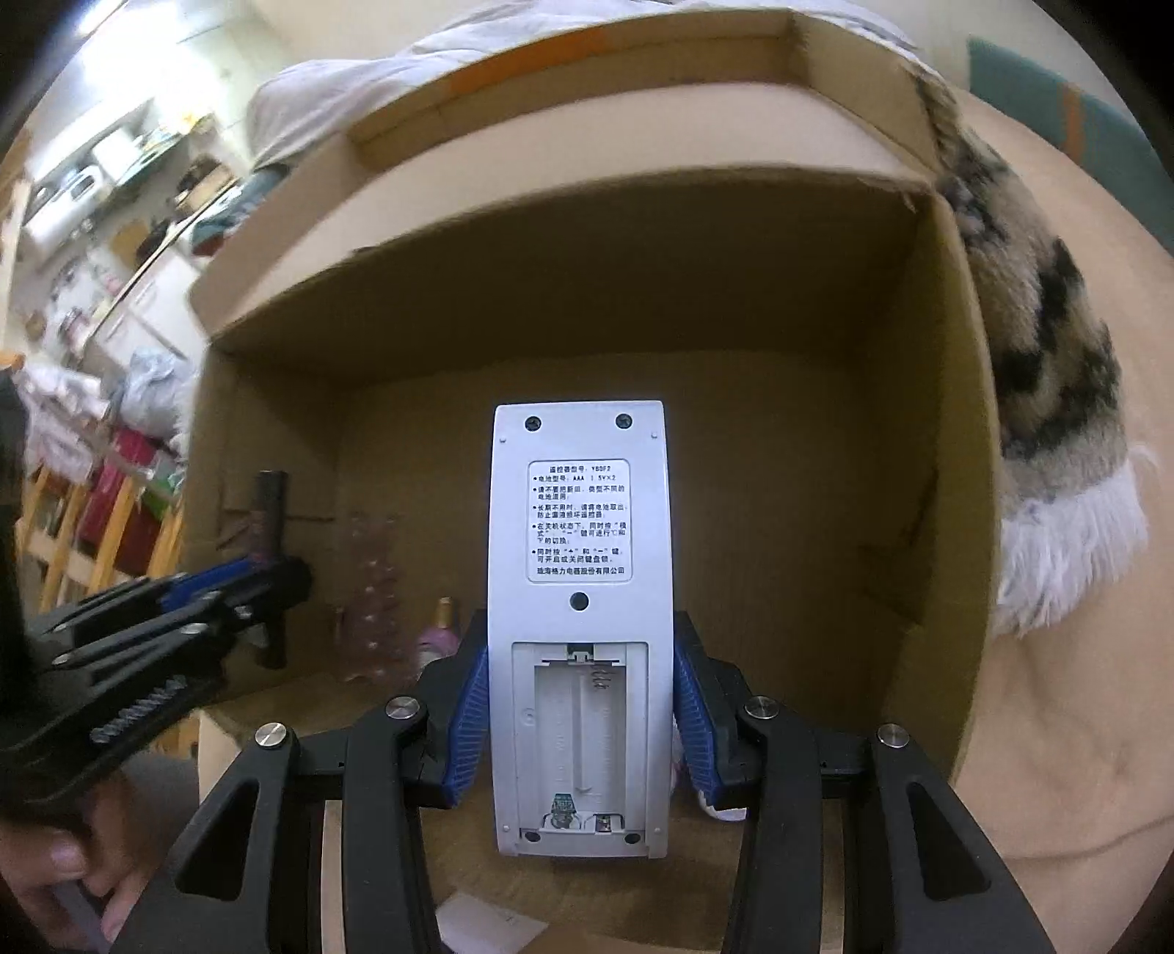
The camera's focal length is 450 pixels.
Quick check: width of the remote at <581, 624>, in cm? Reply in plain English.
Answer:
That'd be about 4.3 centimetres.
Length of the straight line joining the remote at <581, 624> and the small pink bottle at <440, 639>, in cm? Reply in plain English.
Answer:
It comes to 12.3 centimetres.
